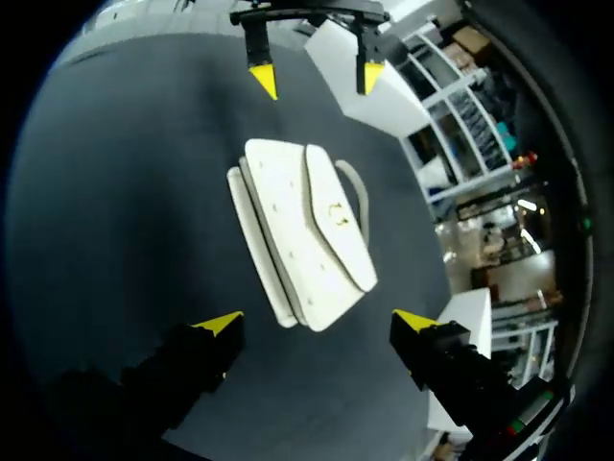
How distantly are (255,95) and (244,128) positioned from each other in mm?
94

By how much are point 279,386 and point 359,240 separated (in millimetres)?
201

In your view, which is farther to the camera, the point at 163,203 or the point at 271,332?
the point at 271,332

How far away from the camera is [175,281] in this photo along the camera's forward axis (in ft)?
0.515

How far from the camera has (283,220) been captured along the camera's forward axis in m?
0.185

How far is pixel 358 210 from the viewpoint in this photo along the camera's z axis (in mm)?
352

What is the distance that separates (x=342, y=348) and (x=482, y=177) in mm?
2292

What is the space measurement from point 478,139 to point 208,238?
268.7 cm

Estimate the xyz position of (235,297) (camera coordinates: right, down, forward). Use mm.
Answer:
(-84, 60, 192)

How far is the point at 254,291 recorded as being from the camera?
0.206 meters

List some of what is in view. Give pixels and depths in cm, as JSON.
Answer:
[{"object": "bag", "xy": [302, 235], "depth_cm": 19.5}]

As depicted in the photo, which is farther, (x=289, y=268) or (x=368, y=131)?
(x=368, y=131)

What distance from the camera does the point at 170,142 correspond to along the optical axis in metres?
0.178

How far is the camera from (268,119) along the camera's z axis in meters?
0.281

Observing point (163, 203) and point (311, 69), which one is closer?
point (163, 203)

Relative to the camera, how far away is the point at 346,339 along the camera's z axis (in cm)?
26.4

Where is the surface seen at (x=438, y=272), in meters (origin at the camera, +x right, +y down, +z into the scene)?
(0.371, 0.103, 0.535)

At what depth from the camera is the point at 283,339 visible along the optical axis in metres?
0.210
